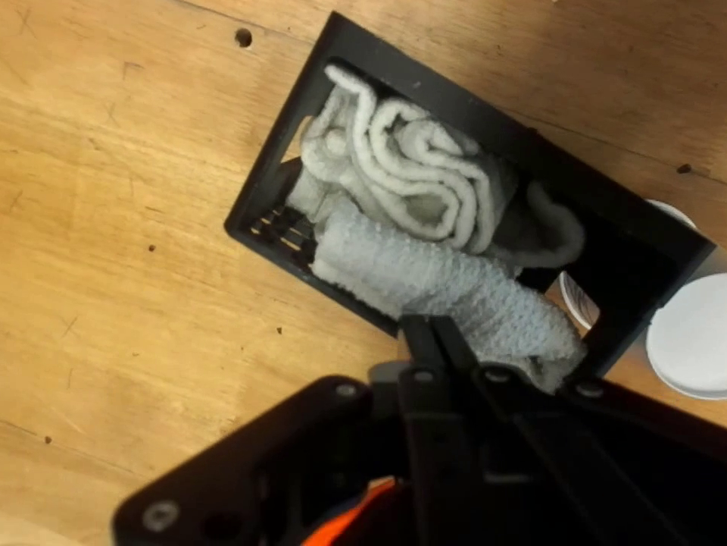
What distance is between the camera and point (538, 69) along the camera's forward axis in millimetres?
282

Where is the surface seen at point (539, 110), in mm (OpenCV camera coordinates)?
(88, -82, 287)

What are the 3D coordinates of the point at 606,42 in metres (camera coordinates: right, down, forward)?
(0.116, -0.110, 0.276)

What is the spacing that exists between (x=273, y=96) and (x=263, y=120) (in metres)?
0.014

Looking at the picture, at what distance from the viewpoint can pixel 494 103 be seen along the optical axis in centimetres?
28.8

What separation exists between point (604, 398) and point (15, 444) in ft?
1.345

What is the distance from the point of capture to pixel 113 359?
35.5 centimetres

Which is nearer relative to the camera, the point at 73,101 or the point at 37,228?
the point at 73,101

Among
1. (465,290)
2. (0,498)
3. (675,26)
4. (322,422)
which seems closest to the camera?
(322,422)

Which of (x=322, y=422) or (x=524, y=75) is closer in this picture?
(x=322, y=422)

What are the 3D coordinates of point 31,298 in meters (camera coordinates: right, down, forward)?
(-0.216, 0.017, 0.348)

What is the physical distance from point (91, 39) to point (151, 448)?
0.850 ft

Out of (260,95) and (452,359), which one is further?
(260,95)

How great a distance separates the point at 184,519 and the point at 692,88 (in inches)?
11.65

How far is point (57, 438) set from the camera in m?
0.377

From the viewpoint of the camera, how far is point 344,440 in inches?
4.55

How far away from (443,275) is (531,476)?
0.077m

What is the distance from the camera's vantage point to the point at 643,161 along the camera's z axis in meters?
0.289

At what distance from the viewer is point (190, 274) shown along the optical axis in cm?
33.2

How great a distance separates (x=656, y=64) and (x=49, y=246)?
0.352 metres

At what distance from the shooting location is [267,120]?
302 mm

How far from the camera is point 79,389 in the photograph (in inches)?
14.32

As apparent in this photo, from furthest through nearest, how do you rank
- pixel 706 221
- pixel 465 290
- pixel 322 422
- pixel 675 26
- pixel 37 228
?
1. pixel 37 228
2. pixel 706 221
3. pixel 675 26
4. pixel 465 290
5. pixel 322 422
